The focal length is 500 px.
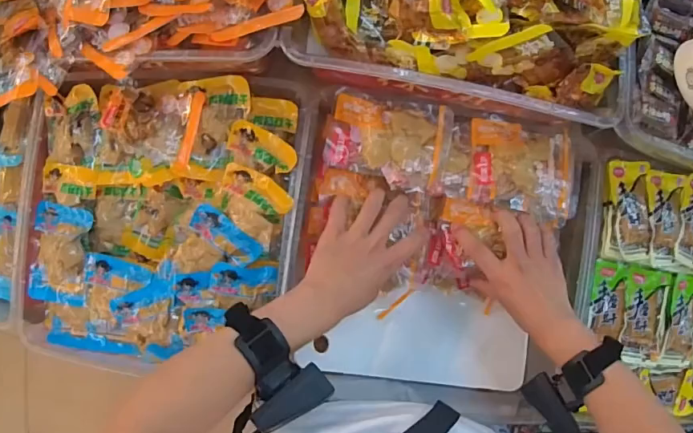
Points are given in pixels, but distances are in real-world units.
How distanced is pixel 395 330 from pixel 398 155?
20.5cm

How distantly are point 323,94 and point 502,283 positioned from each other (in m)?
0.251

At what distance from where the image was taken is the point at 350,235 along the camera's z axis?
456 mm

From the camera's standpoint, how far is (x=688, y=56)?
33.6 centimetres

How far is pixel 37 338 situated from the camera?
453 millimetres

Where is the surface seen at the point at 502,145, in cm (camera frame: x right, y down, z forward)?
(14.7, -6.9, 44.9)

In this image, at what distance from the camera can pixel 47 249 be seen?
1.517 feet

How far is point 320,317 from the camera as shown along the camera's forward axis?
40.1 cm

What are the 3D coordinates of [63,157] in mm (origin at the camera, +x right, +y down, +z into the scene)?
(-301, -67, 463)

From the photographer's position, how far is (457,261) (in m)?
0.489

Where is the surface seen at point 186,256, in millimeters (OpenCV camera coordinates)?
(-157, 38, 467)

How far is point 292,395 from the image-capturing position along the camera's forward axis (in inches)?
14.53

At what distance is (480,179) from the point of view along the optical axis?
45.8 centimetres

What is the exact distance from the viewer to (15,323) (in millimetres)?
444

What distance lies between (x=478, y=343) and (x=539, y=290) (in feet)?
0.422
